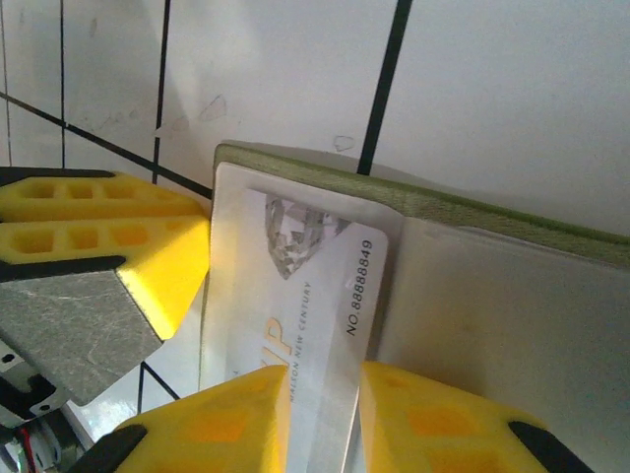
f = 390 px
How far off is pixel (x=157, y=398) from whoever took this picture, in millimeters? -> about 191 millimeters
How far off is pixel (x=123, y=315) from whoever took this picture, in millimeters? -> about 111 millimeters
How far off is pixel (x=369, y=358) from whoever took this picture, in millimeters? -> about 97 millimeters
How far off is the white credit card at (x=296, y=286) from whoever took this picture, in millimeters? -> about 110 millimeters
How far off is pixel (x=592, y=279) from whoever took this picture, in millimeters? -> about 71 millimeters
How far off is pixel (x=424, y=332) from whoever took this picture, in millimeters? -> about 88 millimeters
